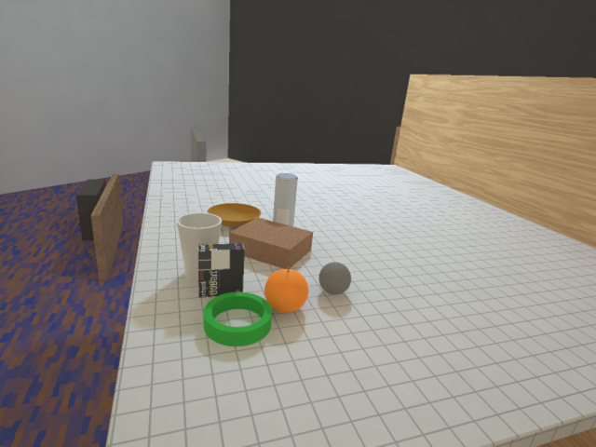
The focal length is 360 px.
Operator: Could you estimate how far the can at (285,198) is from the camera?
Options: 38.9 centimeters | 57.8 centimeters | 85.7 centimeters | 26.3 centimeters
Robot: 85.7 centimeters
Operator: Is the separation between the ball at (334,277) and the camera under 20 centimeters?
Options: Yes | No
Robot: No
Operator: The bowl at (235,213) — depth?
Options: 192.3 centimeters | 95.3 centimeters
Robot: 95.3 centimeters
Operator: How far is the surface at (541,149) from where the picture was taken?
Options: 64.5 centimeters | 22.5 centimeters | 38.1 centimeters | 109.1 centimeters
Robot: 109.1 centimeters
